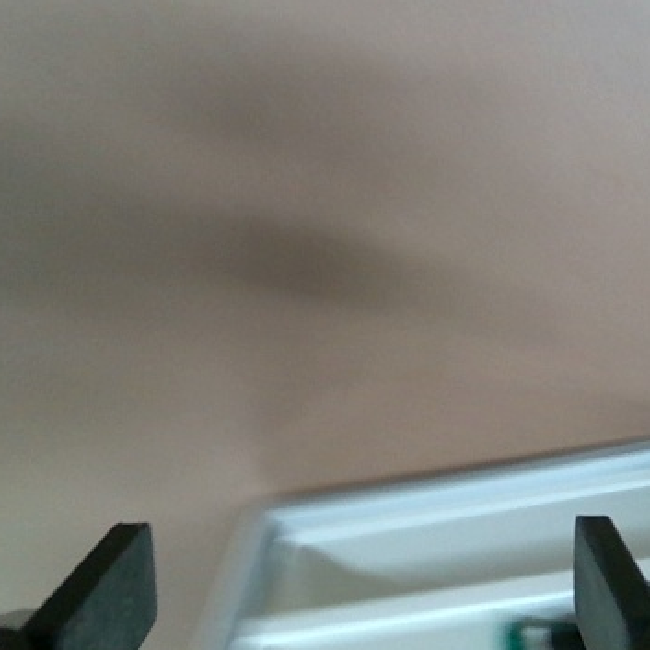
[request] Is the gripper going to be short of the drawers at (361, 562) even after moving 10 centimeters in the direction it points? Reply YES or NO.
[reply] YES
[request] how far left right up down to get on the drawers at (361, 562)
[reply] left: 1.7 centimeters / down: 11.0 centimeters
